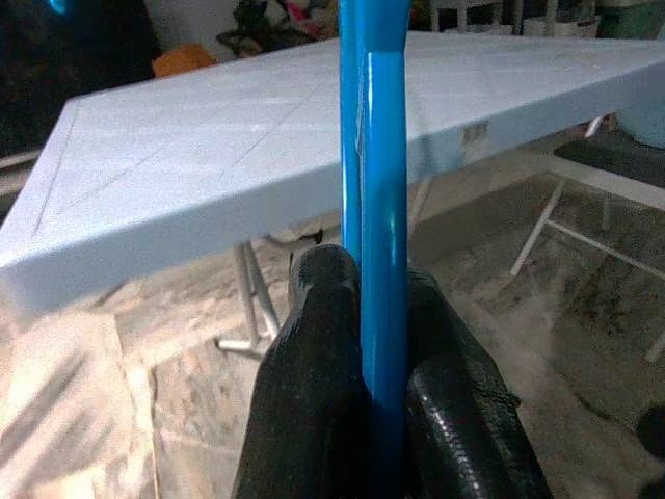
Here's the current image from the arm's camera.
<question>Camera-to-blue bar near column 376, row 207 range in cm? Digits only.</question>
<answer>6.1</answer>
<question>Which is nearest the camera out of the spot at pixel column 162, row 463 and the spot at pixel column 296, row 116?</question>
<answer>spot at pixel column 296, row 116</answer>
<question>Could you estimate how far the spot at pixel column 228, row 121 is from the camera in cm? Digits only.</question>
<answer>45.2</answer>
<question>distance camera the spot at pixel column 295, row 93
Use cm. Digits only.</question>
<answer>52.5</answer>
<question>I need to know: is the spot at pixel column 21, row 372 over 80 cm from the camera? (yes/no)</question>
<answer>Yes</answer>
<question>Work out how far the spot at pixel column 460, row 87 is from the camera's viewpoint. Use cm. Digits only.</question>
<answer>44.2</answer>
